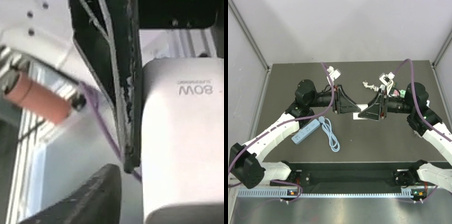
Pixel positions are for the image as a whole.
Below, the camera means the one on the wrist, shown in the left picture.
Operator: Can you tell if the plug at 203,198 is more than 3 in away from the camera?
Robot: yes
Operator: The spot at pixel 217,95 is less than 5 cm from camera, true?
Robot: no
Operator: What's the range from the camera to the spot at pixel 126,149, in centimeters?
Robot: 13.1 cm
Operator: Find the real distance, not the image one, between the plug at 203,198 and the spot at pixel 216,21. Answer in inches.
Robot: 4.2 in
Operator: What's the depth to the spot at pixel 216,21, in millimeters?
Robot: 184 mm
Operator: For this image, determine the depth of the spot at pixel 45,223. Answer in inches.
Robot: 3.8 in
